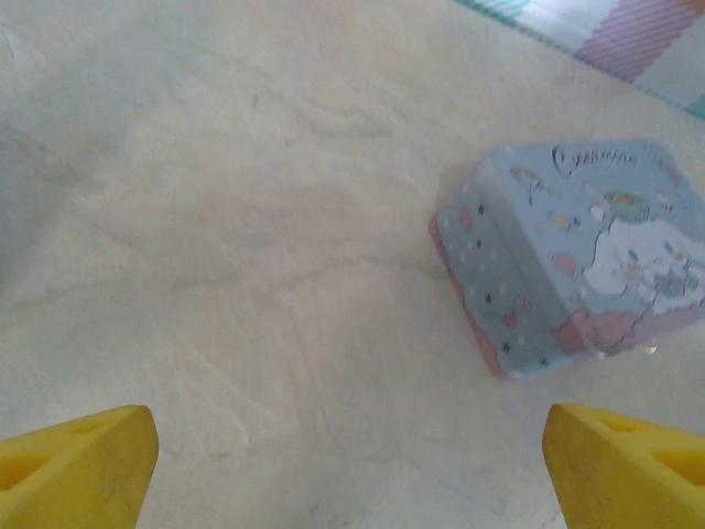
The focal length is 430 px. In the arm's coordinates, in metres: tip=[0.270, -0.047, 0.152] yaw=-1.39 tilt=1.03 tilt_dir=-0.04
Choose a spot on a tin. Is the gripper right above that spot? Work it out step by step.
Tin: at (583, 276)
Spot straight below the gripper: (251, 480)
Gap right in the picture ≈ 0.150 m
Gap up in the picture ≈ 0.093 m
Picture right, in the arm's axes = (cos(yaw), sin(yaw)) = (cos(-1.39), sin(-1.39)) = (0.180, -0.984)
Picture up, in the arm's axes = (-sin(yaw), cos(yaw)) = (0.984, 0.180)
Move = gap right × picture right + gap up × picture up = 0.150 × (0.180, -0.984) + 0.093 × (0.984, 0.180) = (0.119, -0.131) m
Goal = tip + move = (0.270, -0.047) + (0.119, -0.131) = (0.389, -0.178) m
Length of the move = √(0.119² + (-0.131)²) = 0.177 m
Lined up (within 0.02 m)? 0.177 ≥ 0.02, so no
